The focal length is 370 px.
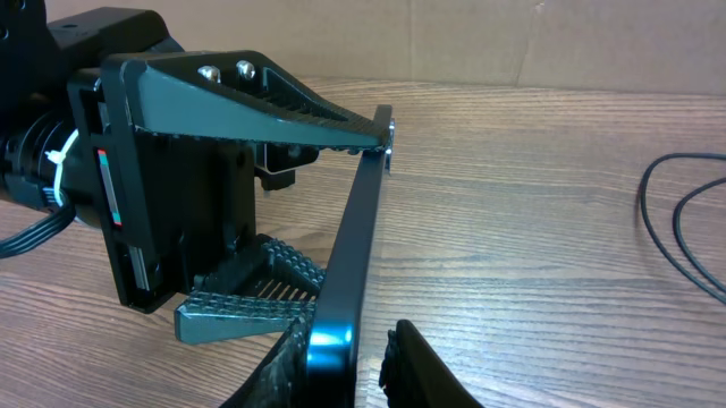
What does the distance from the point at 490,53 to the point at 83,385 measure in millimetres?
612

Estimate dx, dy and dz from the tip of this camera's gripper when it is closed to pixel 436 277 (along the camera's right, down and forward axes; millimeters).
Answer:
(82, 45, 297)

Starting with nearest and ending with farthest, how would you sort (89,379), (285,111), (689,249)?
(285,111) → (689,249) → (89,379)

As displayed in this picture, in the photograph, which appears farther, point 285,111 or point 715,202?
point 715,202

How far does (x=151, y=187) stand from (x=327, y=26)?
43.2 centimetres

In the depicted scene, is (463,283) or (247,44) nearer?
(463,283)

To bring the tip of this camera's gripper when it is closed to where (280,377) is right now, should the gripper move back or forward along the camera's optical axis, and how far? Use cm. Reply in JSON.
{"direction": "back", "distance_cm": 3.2}

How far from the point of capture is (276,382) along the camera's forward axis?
0.061 metres

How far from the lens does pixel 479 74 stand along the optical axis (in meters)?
0.503

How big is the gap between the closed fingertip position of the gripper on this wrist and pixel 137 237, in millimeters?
96

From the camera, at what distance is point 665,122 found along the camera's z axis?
1.450ft

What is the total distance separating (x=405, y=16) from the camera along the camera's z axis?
456 mm

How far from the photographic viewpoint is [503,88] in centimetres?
50.5

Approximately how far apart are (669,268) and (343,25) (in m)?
0.463

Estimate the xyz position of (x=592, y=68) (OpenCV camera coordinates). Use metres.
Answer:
(0.295, -0.170, 0.461)

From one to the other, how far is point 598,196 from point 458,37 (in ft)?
0.833

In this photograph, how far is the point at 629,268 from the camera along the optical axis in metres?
0.367

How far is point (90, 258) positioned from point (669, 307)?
650mm

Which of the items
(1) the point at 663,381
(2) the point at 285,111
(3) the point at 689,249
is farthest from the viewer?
(3) the point at 689,249

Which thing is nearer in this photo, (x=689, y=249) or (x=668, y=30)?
(x=689, y=249)

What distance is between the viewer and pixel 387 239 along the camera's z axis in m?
0.422

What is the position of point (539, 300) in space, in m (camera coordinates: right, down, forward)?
(0.179, 0.098, 0.365)

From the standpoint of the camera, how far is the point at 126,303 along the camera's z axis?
0.505 ft

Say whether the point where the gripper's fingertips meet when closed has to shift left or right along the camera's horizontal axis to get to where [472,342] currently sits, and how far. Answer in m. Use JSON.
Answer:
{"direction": "right", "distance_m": 0.110}

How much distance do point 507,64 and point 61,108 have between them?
47.9 cm

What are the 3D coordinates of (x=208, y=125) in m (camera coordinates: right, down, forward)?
(-0.047, -0.024, 0.114)

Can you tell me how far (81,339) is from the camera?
0.414 metres
